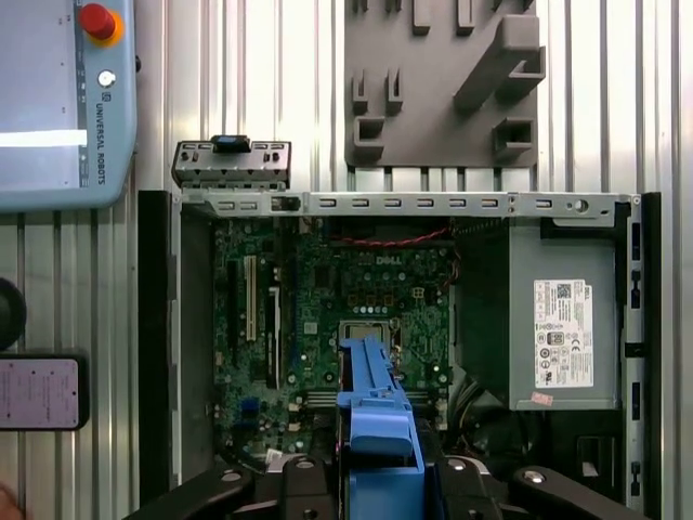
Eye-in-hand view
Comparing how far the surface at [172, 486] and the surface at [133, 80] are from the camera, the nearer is the surface at [172, 486].
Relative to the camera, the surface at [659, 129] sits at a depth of 47 centimetres.
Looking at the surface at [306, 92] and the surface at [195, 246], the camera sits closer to the surface at [195, 246].
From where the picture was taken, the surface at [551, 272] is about 31 centimetres away.
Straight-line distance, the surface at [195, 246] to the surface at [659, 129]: 50 centimetres.
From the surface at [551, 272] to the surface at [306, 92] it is 31 centimetres.
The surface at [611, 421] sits 31 centimetres from the camera.
